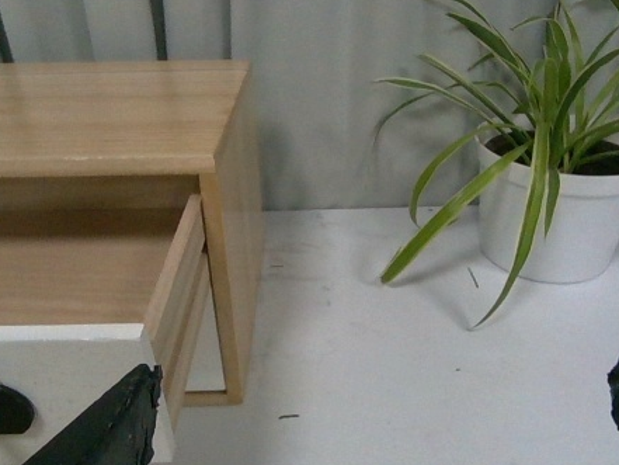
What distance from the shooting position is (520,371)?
461mm

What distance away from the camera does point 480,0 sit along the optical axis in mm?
579

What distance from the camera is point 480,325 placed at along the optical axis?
0.51m

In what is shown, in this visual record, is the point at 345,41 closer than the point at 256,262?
No

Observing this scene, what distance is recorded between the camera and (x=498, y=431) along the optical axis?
1.337 ft

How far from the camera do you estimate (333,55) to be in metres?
0.61

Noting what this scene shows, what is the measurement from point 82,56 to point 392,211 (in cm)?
39.6

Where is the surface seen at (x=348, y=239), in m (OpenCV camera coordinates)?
(0.046, 0.008, 0.648)

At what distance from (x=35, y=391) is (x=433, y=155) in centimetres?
54.0

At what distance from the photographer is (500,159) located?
1.666ft

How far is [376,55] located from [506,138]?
0.16 metres

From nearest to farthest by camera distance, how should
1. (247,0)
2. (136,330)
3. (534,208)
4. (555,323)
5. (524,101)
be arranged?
(136,330) → (534,208) → (555,323) → (247,0) → (524,101)

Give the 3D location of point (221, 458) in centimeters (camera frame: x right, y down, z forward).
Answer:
(-6.3, 16.0, 39.2)

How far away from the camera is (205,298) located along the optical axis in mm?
354

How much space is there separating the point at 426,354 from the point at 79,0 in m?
0.48

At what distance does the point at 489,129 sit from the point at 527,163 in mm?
66

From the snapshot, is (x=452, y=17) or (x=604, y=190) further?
(x=452, y=17)

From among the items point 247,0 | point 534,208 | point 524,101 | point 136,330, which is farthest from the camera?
point 524,101

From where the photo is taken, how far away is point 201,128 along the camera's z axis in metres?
0.37

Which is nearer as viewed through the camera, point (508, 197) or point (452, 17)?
point (508, 197)

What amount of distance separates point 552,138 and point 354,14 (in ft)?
0.78

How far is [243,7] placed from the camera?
57.0 centimetres

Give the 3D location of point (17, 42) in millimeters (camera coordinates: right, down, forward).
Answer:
(-299, -194, 577)
